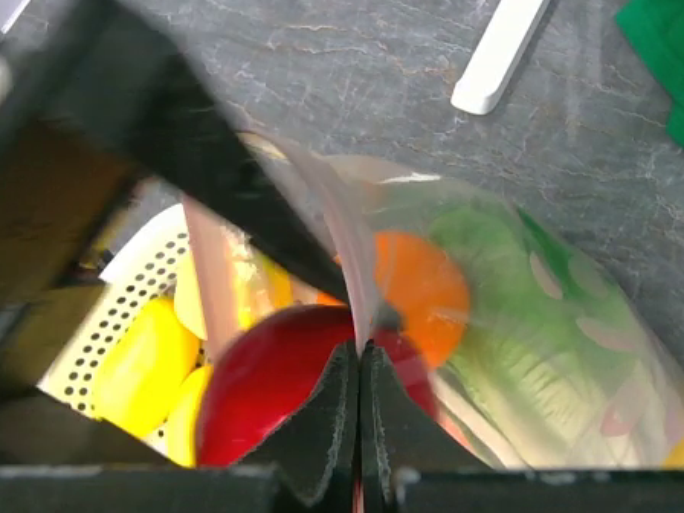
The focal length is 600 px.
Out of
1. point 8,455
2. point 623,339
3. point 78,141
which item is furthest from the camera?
point 623,339

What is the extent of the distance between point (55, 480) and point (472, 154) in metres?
0.447

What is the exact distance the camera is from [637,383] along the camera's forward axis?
0.264m

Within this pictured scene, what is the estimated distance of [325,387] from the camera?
0.372 ft

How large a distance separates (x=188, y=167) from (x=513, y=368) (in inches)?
7.93

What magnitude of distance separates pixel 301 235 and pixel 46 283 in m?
0.060

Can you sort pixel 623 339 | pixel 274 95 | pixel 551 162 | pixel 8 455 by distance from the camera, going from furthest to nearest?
pixel 274 95
pixel 551 162
pixel 623 339
pixel 8 455

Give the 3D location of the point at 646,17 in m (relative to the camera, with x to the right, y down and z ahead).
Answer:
(0.212, -0.167, 0.409)

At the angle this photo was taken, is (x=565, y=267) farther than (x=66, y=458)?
Yes

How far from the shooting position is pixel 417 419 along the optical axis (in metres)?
0.096

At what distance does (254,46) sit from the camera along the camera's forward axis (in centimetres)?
55.4

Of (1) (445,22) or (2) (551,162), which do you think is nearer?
(2) (551,162)

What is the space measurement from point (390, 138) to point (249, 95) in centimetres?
14.4

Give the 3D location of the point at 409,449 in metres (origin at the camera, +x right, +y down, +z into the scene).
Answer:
(0.010, 0.027, 0.083)

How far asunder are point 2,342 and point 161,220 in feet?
1.005

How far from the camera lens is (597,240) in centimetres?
41.1

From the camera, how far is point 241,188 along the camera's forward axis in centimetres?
13.1

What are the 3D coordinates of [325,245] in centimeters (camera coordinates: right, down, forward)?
(-0.4, -0.3, 16.0)

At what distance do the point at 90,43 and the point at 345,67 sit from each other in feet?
1.448

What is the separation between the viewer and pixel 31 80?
0.091 m

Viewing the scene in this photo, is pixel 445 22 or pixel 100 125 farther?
pixel 445 22

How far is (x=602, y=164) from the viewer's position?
420 millimetres

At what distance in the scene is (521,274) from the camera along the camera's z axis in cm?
27.6
